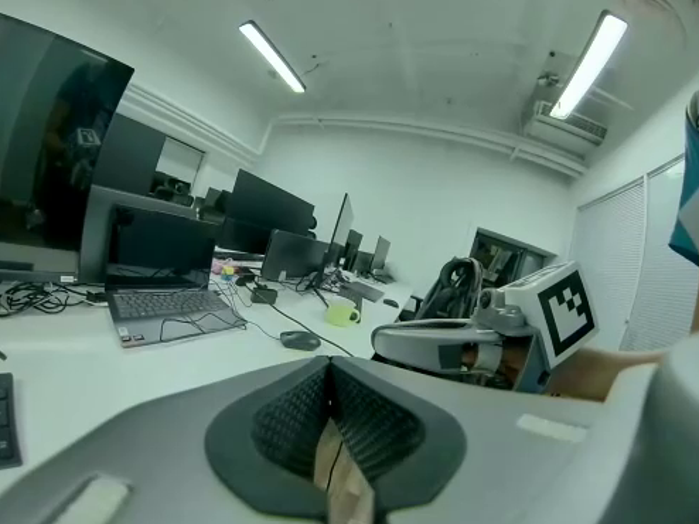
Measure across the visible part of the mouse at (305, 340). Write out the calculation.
True size ≈ 10.5 cm
Endpoints: (280, 340), (320, 340)
Size in the image = 320 - 280 = 40 px
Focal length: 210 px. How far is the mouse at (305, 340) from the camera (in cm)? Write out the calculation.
Distance from the camera = focal length · true size / size in the image = 210 · 10.5 / 40 = 55.1 cm
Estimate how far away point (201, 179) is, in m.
3.19
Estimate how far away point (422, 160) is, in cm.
265.6
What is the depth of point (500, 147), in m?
2.08
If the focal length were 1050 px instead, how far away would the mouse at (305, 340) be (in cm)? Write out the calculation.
Distance from the camera = focal length · true size / size in the image = 1050 · 10.5 / 40 = 275.6 cm
